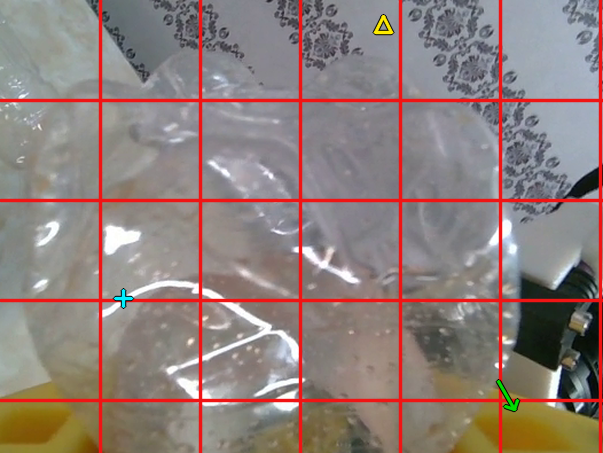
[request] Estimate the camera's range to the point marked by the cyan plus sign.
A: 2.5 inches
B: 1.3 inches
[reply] A
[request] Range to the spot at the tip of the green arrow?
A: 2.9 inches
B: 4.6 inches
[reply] A
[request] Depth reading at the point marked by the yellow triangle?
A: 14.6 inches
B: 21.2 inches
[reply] B
